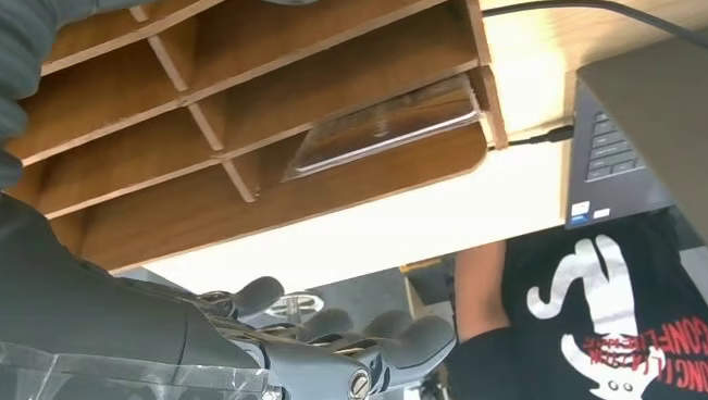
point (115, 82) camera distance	194 millimetres.
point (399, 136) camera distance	142 millimetres.
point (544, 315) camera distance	840 millimetres.
